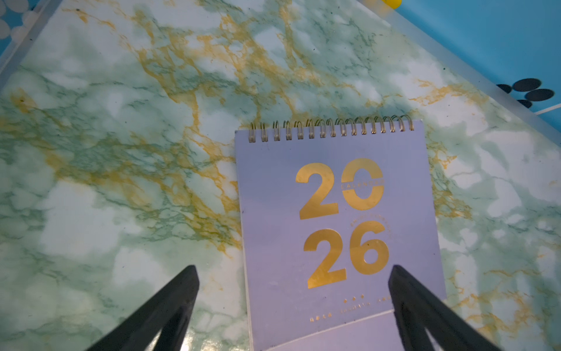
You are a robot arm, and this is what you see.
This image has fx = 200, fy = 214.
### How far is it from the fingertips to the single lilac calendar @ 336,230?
around 6.6 cm

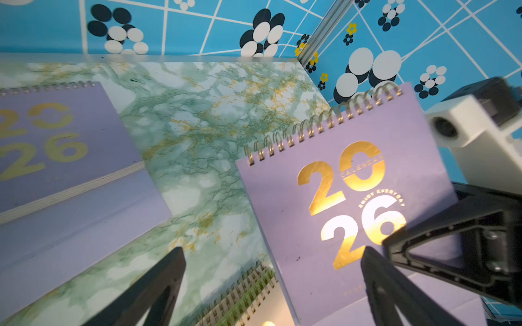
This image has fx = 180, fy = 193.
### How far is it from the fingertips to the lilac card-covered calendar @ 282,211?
around 5.0 cm

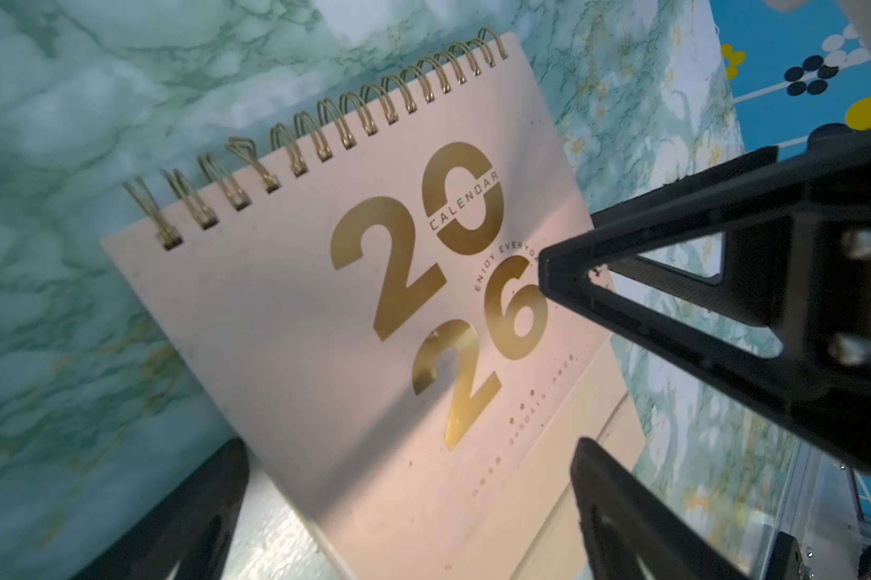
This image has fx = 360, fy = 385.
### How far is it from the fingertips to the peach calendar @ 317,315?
around 4.2 cm

